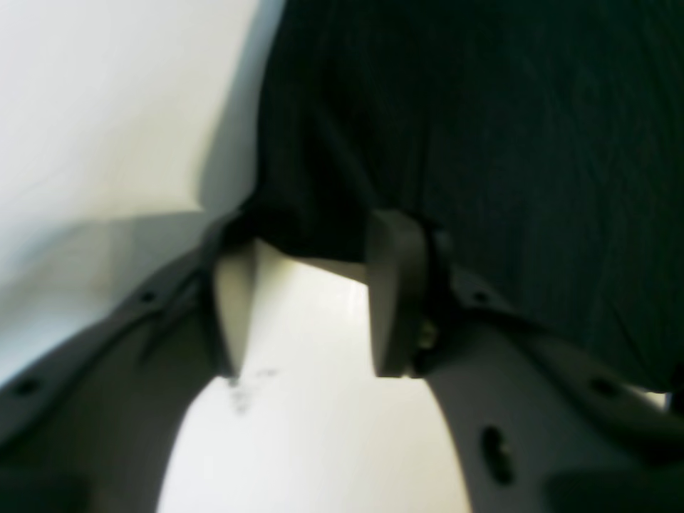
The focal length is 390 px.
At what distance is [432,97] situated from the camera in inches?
5.94

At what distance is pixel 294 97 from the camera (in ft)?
0.371

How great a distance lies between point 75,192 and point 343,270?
78 millimetres

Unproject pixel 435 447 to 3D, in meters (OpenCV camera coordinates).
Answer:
(0.039, 0.079, 0.162)

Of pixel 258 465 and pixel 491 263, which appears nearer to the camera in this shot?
pixel 258 465

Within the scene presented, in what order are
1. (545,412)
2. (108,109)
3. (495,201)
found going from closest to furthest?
(545,412) < (108,109) < (495,201)

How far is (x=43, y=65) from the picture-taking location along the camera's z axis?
0.085m

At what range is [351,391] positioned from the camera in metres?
0.136

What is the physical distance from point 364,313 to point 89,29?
0.114 metres

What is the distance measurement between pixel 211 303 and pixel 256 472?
63mm

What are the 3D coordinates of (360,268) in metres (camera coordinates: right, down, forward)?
(0.006, 0.004, 0.130)

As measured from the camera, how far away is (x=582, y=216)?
207 millimetres

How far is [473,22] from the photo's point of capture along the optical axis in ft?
0.534

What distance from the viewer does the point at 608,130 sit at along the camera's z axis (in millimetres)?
218

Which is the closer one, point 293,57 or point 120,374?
point 120,374

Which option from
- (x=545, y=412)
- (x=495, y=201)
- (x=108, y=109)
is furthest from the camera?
(x=495, y=201)

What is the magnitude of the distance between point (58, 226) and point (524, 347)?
101 millimetres

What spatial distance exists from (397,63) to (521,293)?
4.59 inches

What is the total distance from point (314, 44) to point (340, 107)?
20 millimetres

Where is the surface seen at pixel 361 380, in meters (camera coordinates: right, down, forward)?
(0.007, 0.045, 0.139)

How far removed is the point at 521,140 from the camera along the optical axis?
0.180 m

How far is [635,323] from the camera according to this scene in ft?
0.764

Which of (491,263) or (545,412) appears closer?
(545,412)
